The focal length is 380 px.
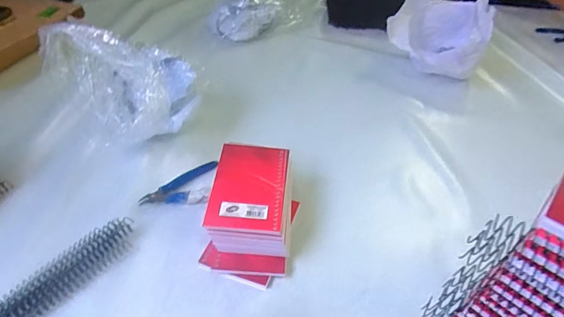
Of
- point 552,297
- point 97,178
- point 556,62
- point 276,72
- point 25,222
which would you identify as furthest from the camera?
point 556,62

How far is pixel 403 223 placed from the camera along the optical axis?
1.572 ft

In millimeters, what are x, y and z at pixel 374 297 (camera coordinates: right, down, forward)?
(99, 149, 408)

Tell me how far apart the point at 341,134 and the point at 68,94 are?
0.42 metres

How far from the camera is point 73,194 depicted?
0.50 m

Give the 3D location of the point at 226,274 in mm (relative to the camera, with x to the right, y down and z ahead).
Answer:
(-60, 125, 412)

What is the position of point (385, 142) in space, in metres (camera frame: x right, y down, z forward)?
(0.170, -0.027, 0.631)

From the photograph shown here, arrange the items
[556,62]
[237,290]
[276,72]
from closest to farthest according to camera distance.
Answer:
[237,290], [276,72], [556,62]

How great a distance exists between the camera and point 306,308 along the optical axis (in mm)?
398

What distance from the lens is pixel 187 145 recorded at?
23.11 inches

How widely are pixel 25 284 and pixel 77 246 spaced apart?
5.8cm

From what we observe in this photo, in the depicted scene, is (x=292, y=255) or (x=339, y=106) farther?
(x=339, y=106)

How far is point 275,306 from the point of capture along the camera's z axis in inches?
15.57

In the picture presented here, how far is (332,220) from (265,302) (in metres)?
0.14

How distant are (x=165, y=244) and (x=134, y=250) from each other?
0.113 feet

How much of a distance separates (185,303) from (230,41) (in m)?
0.61

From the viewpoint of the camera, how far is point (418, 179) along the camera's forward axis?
54.9cm

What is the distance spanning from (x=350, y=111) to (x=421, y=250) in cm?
33.8

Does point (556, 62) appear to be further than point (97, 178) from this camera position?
Yes

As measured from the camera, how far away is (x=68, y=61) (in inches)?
20.62

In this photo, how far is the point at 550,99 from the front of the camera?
0.75 meters

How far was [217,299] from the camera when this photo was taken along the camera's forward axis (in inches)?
15.54

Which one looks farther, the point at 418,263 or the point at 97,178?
the point at 97,178
